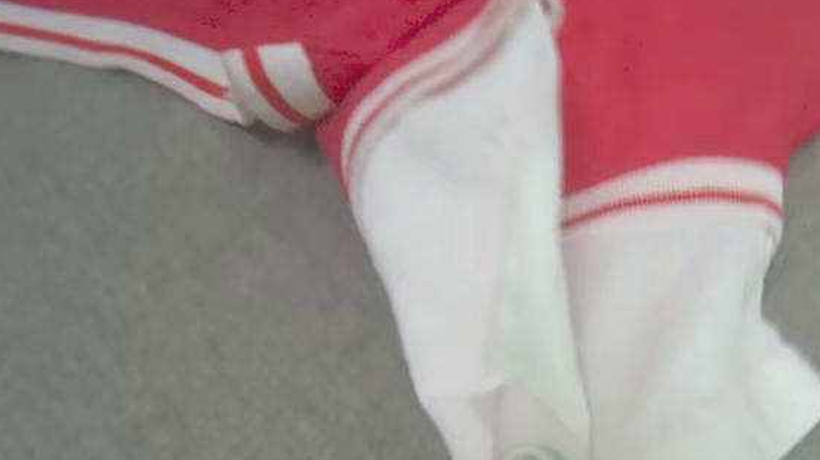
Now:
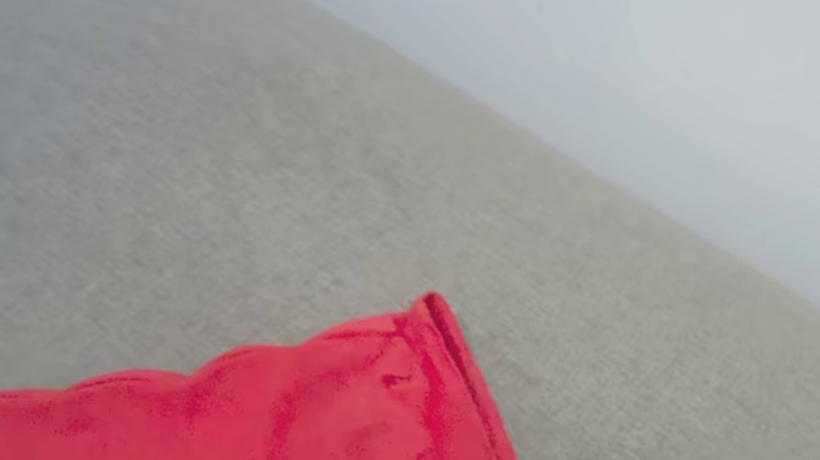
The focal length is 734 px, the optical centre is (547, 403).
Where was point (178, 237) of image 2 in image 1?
out of view
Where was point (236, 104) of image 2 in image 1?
out of view
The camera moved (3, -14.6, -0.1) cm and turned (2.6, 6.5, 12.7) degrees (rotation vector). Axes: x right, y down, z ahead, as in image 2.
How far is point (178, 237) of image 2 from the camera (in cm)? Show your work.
Same point in image 1: out of view, so can't triangulate
Depth by eye ≈ 27.0 cm
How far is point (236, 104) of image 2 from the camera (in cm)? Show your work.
Same point in image 1: out of view, so can't triangulate
Depth by eye ≈ 31.5 cm
